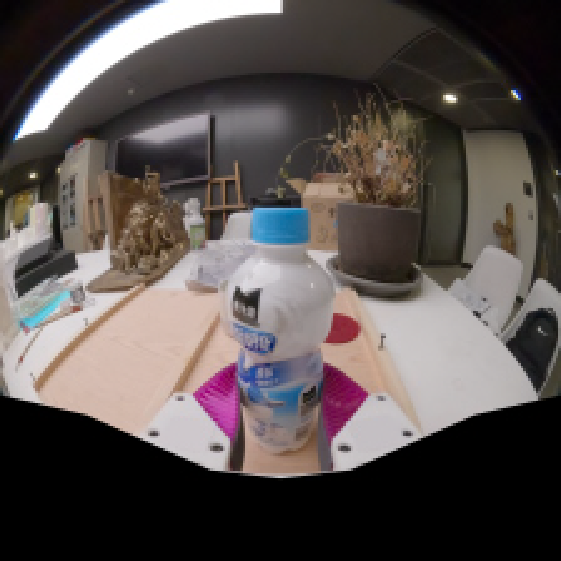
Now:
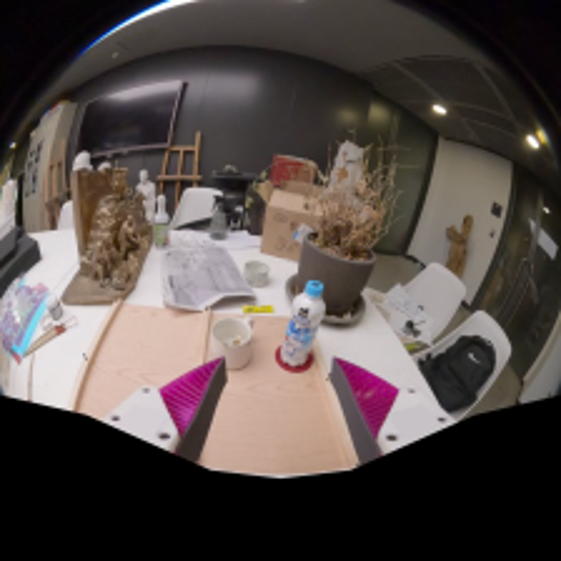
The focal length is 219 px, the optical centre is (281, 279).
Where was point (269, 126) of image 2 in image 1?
[303, 148]
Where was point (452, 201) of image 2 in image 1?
[491, 195]
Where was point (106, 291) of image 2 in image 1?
[130, 277]
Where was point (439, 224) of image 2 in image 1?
[486, 221]
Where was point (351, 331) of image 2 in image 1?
[409, 303]
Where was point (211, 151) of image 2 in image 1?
[252, 180]
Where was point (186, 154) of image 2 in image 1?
[228, 184]
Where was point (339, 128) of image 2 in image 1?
hidden
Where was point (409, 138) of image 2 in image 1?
[437, 139]
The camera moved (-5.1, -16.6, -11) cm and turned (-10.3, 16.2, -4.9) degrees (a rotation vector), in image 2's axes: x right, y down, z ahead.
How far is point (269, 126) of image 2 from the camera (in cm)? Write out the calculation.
Match in image 1: (303, 148)
Lens distortion: too large to triangulate
Depth by eye ≈ 201.3 cm
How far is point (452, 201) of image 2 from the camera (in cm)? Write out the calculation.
Match in image 1: (491, 195)
Lens distortion: too large to triangulate
Depth by eye ≈ 264.8 cm
